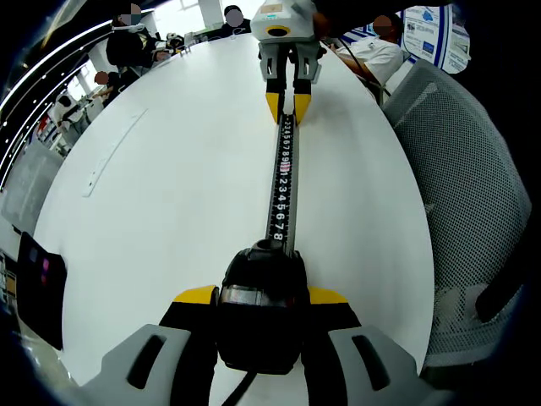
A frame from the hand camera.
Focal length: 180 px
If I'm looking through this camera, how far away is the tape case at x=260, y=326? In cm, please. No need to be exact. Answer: Roughly 7 centimetres from the viewpoint.
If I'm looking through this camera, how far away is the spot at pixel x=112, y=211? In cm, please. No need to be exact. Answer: Roughly 21 centimetres from the viewpoint.
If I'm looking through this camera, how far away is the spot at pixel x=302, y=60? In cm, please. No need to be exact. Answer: Roughly 18 centimetres from the viewpoint.
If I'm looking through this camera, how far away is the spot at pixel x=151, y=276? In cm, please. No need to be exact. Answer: Roughly 16 centimetres from the viewpoint.
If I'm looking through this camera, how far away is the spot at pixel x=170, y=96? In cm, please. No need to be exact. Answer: Roughly 39 centimetres from the viewpoint.
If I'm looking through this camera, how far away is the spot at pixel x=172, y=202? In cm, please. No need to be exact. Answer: Roughly 21 centimetres from the viewpoint.
